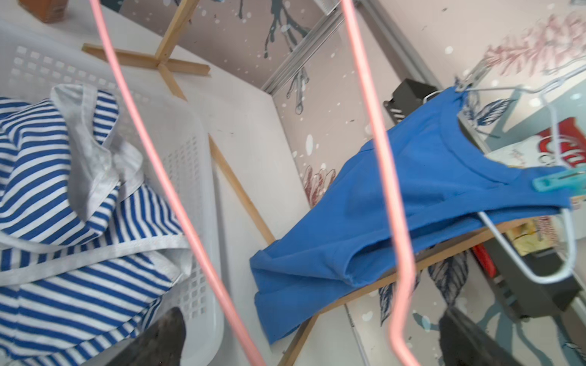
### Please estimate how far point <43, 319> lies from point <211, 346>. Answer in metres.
Somewhere around 0.139 metres.

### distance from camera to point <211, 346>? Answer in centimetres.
Close to 27.2 centimetres.

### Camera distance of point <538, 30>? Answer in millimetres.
Approximately 464 millimetres.

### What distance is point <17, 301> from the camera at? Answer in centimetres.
The camera is 22.0 centimetres from point <17, 301>.

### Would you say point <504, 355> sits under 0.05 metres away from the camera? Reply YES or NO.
NO.

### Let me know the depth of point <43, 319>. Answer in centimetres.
Somewhere near 22.4 centimetres.

